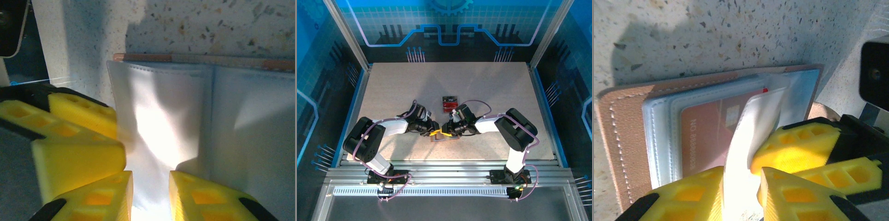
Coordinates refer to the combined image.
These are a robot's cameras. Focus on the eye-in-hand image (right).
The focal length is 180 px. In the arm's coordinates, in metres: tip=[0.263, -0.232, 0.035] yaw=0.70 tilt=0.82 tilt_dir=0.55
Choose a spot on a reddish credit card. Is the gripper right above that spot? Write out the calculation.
Reddish credit card: pixel (707, 138)
Spot straight below the gripper: (716, 154)
Gap right in the picture ~ -0.005 m
Gap up in the picture ~ 0.016 m
Picture right, in the arm's axes = (cos(yaw), sin(yaw)) = (cos(0.70), sin(0.70)) = (0.765, 0.644)
Picture up, in the arm's axes = (-sin(yaw), cos(yaw)) = (-0.644, 0.765)
Move = gap right * picture right + gap up * picture up = -0.005 * (0.765, 0.644) + 0.016 * (-0.644, 0.765) = (-0.014, 0.009) m
Goal = tip + move = (0.263, -0.232) + (-0.014, 0.009) = (0.249, -0.223) m
Length of the move = sqrt((-0.014)**2 + 0.009**2) = 0.017 m
Lined up (within 0.02 m)? 0.017 < 0.02, so yes
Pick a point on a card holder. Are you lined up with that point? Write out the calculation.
Card holder: pixel (621, 138)
Spot straight below the gripper: (716, 154)
Gap right in the picture ~ -0.038 m
Gap up in the picture ~ 0.035 m
Picture right, in the arm's axes = (cos(yaw), sin(yaw)) = (cos(0.70), sin(0.70)) = (0.765, 0.644)
Picture up, in the arm's axes = (-sin(yaw), cos(yaw)) = (-0.644, 0.765)
Move = gap right * picture right + gap up * picture up = -0.038 * (0.765, 0.644) + 0.035 * (-0.644, 0.765) = (-0.052, 0.002) m
Goal = tip + move = (0.263, -0.232) + (-0.052, 0.002) = (0.211, -0.230) m
Length of the move = sqrt((-0.052)**2 + 0.002**2) = 0.052 m
Lined up (within 0.02 m)? 0.052 >= 0.02, so no
